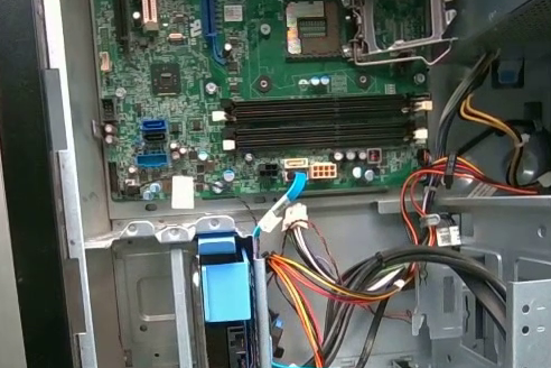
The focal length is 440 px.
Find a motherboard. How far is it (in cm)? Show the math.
Location: (235, 89)
Edges: (101, 88), (426, 79)
Size in pixels = sqrt((426 - 101)**2 + (88 - 79)**2) = 325 px
Actual size ~ 24.9 cm
Depth = focal length * actual size / size in pixels = 440 * 24.9 / 325 = 33.7 cm
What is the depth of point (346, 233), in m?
0.37
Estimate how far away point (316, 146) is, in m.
0.34
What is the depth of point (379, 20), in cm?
33.4
